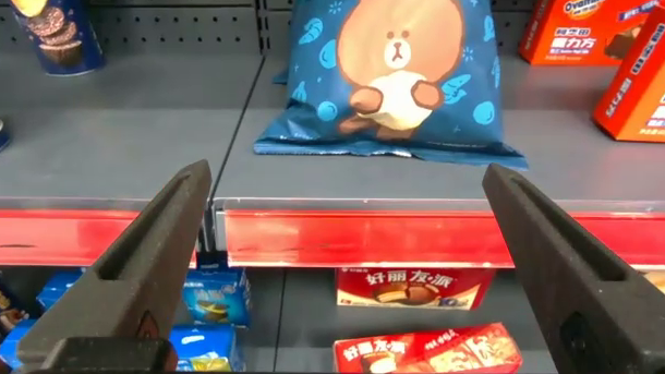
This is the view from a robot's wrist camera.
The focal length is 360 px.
Input: How far is the surface at (386, 133) from me, looking through this camera, in cm? A rough figure will do. Tell me briefly.
Output: Estimated at 30 cm.
Input: the depth at the red edge strip seen at (414, 233), in cm? A rough figure will do. Tell me briefly.
Output: It's roughly 26 cm from the lens.
Input: What is the distance between the surface at (516, 311) and the red edge strip seen at (414, 233), measured point to point, in cm? A rough figure will do. Tell me briefly.
Output: Best guess: 54 cm.
Input: Need depth of the surface at (516, 311) from the camera. (Unit: cm) A rough figure will do. Tell me briefly.
Output: Close to 67 cm.
Input: So how far away from us is the surface at (568, 37) in this picture, in cm? A rough figure will do. Tell me briefly.
Output: Depth: 45 cm.
Input: Give the 3D distance separating the surface at (568, 37) and the surface at (318, 47). (Unit: cm) A rough figure will do. Tell me briefly.
Output: About 36 cm apart.
Input: Between the surface at (377, 281) and the surface at (617, 46), what's closest to the camera? Tell me briefly.
Output: The surface at (617, 46), I think.
